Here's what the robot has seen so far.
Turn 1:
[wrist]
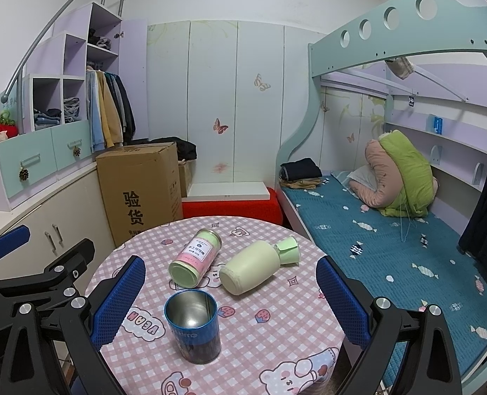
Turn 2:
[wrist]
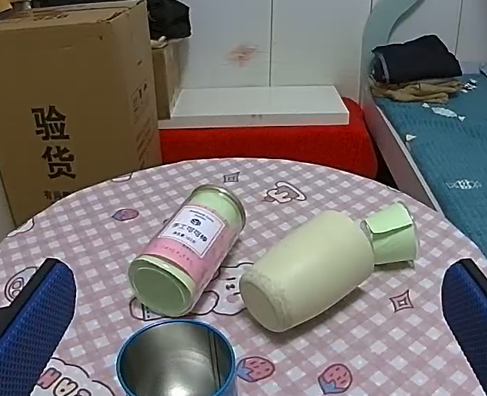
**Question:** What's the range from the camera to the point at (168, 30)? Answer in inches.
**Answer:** 63 inches

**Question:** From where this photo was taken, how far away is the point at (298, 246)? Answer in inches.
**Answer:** 16 inches

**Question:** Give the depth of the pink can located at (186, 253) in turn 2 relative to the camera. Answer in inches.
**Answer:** 16 inches

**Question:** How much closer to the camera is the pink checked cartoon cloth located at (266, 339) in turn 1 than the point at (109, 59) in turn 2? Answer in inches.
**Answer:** 32 inches

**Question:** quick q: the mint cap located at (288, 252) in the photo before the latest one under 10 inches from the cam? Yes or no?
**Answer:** no

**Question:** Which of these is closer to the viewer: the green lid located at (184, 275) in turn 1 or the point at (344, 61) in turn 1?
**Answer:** the green lid located at (184, 275) in turn 1

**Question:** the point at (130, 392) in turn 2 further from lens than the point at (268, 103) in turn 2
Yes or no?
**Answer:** no

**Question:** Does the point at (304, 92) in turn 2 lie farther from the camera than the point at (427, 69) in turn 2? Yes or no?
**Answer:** yes

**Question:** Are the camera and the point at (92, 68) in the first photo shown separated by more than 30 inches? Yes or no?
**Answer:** yes

